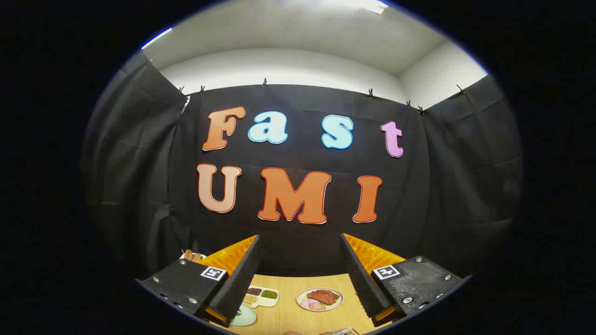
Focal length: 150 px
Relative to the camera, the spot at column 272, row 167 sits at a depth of 792 millimeters.
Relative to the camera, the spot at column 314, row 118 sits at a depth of 833 millimeters.
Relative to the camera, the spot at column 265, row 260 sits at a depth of 731 millimeters.
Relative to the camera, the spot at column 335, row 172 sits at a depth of 804 millimeters.
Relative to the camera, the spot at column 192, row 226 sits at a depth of 768 millimeters.
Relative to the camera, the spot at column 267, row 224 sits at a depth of 759 millimeters.
